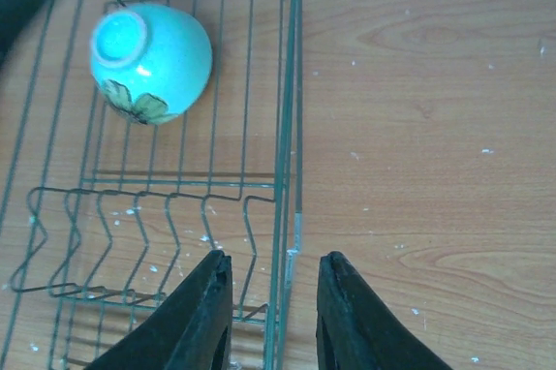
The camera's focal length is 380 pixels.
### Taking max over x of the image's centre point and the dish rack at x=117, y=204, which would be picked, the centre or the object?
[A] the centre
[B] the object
[A] the centre

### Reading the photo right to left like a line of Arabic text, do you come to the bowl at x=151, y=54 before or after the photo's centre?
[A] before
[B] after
[B] after

